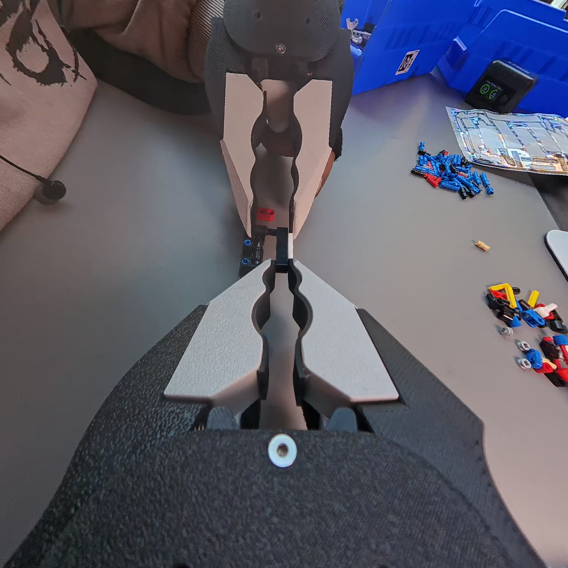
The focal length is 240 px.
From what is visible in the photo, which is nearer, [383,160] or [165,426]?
[165,426]

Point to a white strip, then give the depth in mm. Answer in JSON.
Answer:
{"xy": [290, 245], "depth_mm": 158}

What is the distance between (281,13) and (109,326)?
0.219m

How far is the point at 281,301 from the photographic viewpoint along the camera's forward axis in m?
0.179

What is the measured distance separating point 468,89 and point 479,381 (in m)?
0.549

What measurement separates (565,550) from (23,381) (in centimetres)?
31.8

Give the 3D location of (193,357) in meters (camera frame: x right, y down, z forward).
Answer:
(-0.028, 0.023, 0.074)

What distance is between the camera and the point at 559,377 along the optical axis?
18.6cm

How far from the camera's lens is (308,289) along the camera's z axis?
10.5 centimetres

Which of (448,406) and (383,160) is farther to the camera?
(383,160)

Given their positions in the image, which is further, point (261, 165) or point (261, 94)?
point (261, 165)

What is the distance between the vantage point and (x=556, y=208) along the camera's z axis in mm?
315

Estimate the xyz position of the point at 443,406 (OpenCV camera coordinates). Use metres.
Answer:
(0.041, 0.032, 0.062)

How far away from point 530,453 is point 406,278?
0.142 meters

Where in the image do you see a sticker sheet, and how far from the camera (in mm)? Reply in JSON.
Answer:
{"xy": [516, 141], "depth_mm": 352}

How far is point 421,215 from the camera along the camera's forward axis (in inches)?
10.13

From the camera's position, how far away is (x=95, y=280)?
0.525 ft

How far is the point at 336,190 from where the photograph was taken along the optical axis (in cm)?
25.0

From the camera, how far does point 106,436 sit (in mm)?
55
